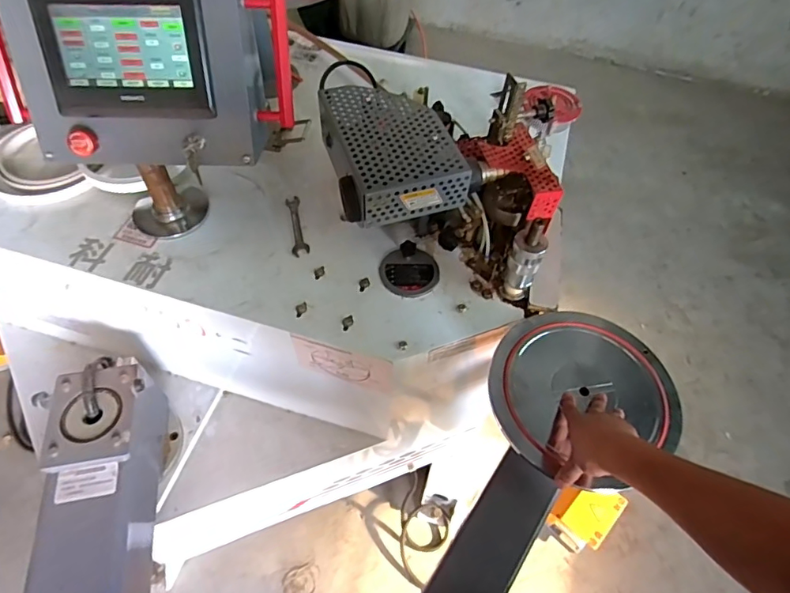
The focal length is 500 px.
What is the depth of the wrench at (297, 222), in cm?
97.4
